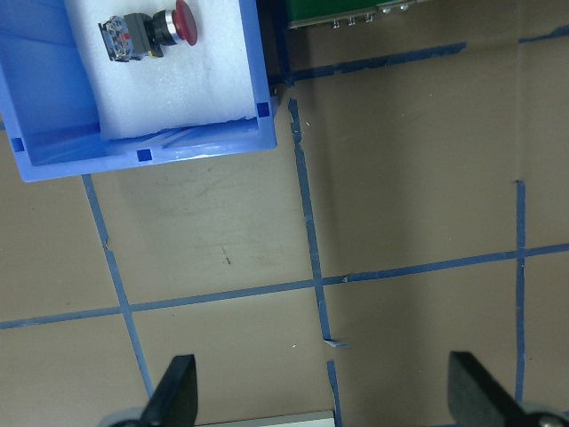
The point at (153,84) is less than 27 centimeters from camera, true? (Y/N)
N.

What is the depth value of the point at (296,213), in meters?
About 0.475 meters.

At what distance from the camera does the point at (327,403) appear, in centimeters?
About 55.5 centimeters.

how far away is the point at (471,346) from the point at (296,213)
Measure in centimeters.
About 28.7 centimeters.

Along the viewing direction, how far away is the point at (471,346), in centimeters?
About 52.7 centimeters.

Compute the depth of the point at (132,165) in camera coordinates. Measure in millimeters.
About 318 millimeters.

